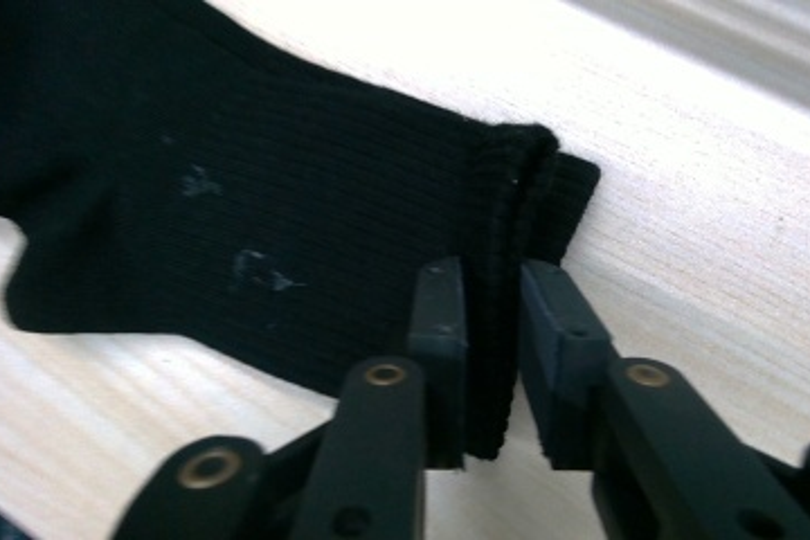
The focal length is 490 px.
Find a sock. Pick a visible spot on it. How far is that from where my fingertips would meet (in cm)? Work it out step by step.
Where the fingertips would meet: pixel (485, 297), depth ≈ 11.2 cm
Sock: pixel (235, 190), depth ≈ 12.1 cm
Ahead = object depth - fingertip depth = 12.1 - 11.2 = 0.9 cm
Right of the fingertips ≈ -6.1 cm
Down from the fingertips ≈ -2.6 cm
Straight-line distance = √(ahead² + right² + down²) = √(0.9² + (-6.1)² + (-2.6)²) = 6.7 cm
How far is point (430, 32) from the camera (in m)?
0.132
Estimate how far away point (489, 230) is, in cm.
9.9
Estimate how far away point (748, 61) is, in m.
0.121
